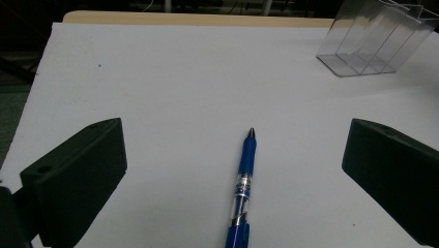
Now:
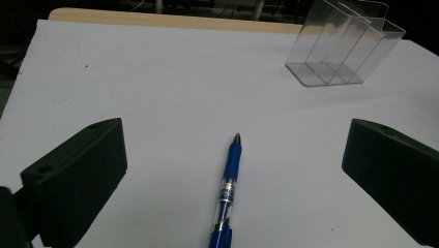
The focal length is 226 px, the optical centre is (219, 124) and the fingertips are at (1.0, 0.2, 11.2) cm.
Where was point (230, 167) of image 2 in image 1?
[245, 162]
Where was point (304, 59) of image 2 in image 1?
[335, 51]
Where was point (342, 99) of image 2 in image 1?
[373, 90]
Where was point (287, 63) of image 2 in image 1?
[318, 55]
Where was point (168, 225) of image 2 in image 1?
[184, 221]
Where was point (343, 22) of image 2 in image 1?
[377, 13]
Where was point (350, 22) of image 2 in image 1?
[385, 13]
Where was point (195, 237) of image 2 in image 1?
[211, 232]
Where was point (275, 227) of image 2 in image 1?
[294, 223]
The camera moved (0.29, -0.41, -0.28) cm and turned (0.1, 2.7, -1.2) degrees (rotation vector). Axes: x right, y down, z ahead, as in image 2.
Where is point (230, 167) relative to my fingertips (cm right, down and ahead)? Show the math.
Same point in image 1: (245, 162)
Lens distortion: small
Without the rotation = (245, 162) rotated by (-0.1, -2.7, 1.2) degrees = (233, 163)
Parallax in y = 163 − 167 = -4 px, too small to triangulate
Depth ≈ 18.9 cm
Right of the camera = (x − centre x) × depth ÷ focal length = (230 − 219) × 18.9 ÷ 226 = 0.9 cm
Down from the camera = (y − centre y) × depth ÷ focal length = (167 − 124) × 18.9 ÷ 226 = 3.6 cm
Offset = (right, down, depth) − fingertips = (0.9, 3.6, 18.9) − (1.0, 0.2, 11.2) = (-0.1, 3.4, 7.7) cm
If I closed now, would that point be between the fingertips? no
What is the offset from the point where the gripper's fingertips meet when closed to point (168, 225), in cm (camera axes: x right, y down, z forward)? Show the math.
Same point in image 1: (184, 221)
Lens distortion: small
Without the rotation = (184, 221) rotated by (-0.1, -2.7, 1.2) degrees = (171, 221)
Parallax in y = 221 − 225 = -4 px, too small to triangulate
Depth ≈ 15.7 cm
Right of the camera = (x − centre x) × depth ÷ focal length = (168 − 219) × 15.7 ÷ 226 = -3.5 cm
Down from the camera = (y − centre y) × depth ÷ focal length = (225 − 124) × 15.7 ÷ 226 = 7.0 cm
Offset = (right, down, depth) − fingertips = (-3.5, 7.0, 15.7) − (1.0, 0.2, 11.2) = (-4.5, 6.8, 4.5) cm
If I closed now, would that point be between the fingertips? no
